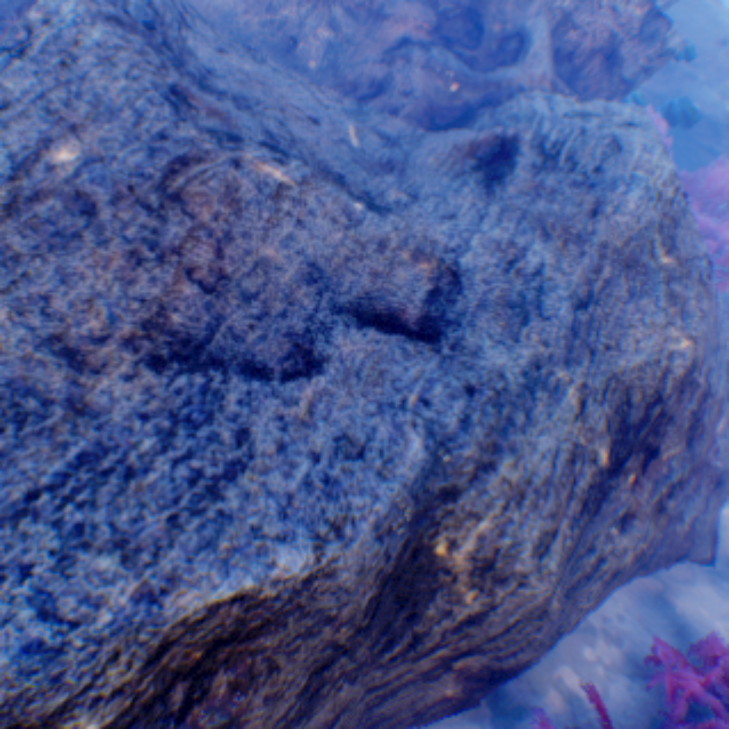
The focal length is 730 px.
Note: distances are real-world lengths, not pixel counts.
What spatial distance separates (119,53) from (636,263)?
10.7ft

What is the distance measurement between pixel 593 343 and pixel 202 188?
2272mm

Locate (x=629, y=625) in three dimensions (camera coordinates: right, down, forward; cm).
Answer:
(184, 181, 549)

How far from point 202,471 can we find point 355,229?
6.00 ft

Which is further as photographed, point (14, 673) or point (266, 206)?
point (266, 206)

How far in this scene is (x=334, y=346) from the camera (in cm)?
343

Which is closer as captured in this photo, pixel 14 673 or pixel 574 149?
pixel 14 673

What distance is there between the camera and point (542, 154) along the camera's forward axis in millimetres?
4879

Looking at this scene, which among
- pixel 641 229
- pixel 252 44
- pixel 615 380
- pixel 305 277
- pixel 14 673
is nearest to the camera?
pixel 14 673

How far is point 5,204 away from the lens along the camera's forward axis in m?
3.30

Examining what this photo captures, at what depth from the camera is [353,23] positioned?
27.4 feet

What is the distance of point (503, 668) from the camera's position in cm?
422

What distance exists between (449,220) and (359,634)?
2361 millimetres

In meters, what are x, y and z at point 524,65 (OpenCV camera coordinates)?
(1.68, -3.21, 7.74)

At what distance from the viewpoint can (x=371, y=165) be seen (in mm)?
5129

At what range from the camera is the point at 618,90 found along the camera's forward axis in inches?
348

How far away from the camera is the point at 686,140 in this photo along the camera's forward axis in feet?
43.9

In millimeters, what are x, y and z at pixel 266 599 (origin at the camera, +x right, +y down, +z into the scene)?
(-354, 812, 2601)

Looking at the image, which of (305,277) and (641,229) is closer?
(305,277)

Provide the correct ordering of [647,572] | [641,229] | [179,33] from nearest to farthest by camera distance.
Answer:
[641,229] < [179,33] < [647,572]

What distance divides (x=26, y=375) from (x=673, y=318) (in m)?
3.64

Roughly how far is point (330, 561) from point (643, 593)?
4120 mm

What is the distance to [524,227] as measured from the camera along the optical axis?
435 cm
